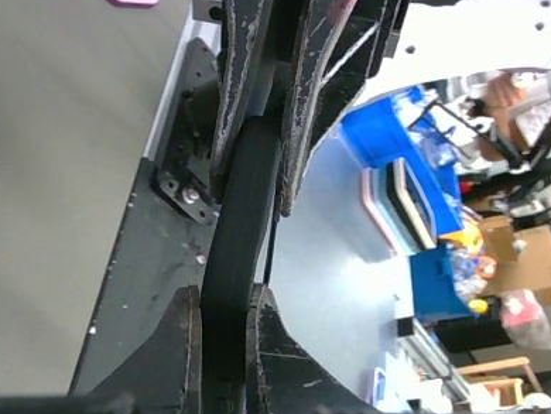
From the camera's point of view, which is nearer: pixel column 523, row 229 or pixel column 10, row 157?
Pixel column 10, row 157.

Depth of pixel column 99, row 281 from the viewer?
About 0.347m.

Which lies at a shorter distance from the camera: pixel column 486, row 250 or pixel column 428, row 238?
Pixel column 428, row 238.

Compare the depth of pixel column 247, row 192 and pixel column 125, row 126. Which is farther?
Pixel column 125, row 126.

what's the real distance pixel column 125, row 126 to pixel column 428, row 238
About 0.607m.

